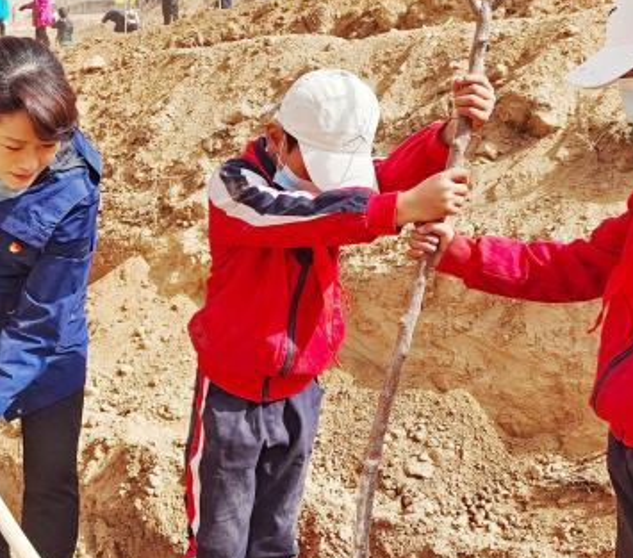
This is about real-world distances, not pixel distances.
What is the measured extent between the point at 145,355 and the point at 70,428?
180 centimetres

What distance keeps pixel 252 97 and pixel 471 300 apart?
2455 mm

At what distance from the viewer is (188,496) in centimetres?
250

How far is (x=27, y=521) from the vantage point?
260 centimetres

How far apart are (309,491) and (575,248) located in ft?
4.83

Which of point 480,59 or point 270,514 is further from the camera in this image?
point 270,514

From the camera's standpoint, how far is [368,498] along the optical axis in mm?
2080

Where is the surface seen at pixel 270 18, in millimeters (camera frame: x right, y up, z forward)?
(-408, 2253, 8238)

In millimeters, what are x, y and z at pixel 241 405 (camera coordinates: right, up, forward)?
(-194, -327, 2390)

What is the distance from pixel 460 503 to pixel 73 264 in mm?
1726

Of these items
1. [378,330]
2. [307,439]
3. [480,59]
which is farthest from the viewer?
[378,330]

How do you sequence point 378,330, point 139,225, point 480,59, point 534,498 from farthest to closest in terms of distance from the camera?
point 139,225 > point 378,330 > point 534,498 > point 480,59

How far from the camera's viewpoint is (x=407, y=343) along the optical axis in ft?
6.66

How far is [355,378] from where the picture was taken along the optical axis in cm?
396

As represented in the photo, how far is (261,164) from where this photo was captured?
7.67 feet

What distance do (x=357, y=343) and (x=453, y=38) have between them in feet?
7.03

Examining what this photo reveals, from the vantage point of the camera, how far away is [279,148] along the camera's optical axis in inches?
92.0

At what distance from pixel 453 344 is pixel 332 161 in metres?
1.77

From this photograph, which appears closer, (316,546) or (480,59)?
(480,59)

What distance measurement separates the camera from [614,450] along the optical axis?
188cm

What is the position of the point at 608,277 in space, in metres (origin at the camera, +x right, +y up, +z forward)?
(0.65, 0.00, 2.10)

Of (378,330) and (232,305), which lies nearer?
(232,305)

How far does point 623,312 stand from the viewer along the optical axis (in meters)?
1.82
